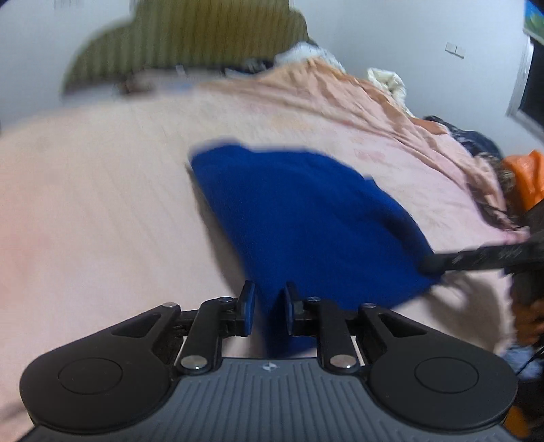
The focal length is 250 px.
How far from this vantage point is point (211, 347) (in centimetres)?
6.6

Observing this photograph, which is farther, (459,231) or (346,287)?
(459,231)

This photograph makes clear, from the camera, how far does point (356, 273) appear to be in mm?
196

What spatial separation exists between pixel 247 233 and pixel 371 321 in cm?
13.8

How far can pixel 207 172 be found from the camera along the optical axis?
278mm

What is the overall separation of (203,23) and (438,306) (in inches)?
66.75

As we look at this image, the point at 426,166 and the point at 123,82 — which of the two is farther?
the point at 123,82

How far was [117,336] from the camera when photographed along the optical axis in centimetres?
6.3

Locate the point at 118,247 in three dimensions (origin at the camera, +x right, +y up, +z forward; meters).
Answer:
(-0.138, -0.020, 0.204)

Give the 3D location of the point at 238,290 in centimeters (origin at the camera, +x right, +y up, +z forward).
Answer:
(-2.4, -5.2, 19.8)

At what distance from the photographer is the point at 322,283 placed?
0.590 ft

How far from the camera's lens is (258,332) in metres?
0.163

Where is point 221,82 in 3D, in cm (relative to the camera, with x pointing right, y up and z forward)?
(-15.0, 44.9, 70.4)

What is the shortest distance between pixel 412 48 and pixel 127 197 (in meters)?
2.294

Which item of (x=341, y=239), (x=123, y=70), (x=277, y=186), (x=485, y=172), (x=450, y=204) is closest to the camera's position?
(x=341, y=239)

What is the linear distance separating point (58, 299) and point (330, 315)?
0.669ft

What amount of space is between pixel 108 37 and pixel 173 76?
1.560 ft

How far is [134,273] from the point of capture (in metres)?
0.188

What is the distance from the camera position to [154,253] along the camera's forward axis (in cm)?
20.9

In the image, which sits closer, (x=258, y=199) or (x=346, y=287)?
(x=346, y=287)

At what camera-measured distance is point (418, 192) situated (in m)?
0.397

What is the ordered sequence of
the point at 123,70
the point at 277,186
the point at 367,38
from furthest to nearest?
the point at 367,38
the point at 123,70
the point at 277,186

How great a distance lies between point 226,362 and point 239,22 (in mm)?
1848
